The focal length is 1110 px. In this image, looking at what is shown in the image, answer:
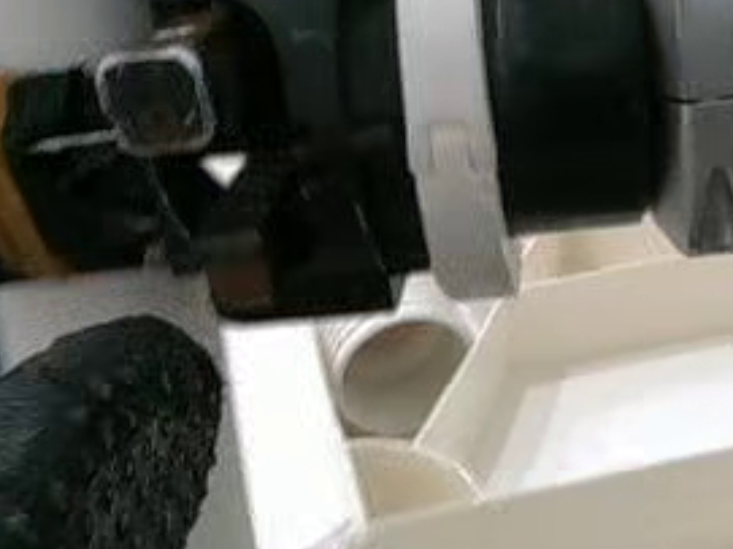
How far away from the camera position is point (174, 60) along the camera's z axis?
13.1 centimetres

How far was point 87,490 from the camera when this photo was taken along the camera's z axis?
0.078m

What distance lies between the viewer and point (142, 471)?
0.087m

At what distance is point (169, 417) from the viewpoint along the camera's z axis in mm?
95

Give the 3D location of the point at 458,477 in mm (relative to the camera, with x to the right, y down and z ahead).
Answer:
(27, 59, 323)

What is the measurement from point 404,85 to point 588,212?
30 mm

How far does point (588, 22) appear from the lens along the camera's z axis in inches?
5.29

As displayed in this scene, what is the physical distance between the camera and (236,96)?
13.7cm

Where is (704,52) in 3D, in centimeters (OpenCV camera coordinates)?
(4.1, -2.7, 12.8)

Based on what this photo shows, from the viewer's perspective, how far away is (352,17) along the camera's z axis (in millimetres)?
137

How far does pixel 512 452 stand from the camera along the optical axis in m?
0.377

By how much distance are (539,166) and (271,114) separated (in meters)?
0.035

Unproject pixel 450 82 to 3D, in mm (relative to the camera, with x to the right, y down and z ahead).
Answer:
(10, -23, 133)

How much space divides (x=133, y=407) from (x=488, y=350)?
1.059ft

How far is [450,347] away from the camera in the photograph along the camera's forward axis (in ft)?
1.335
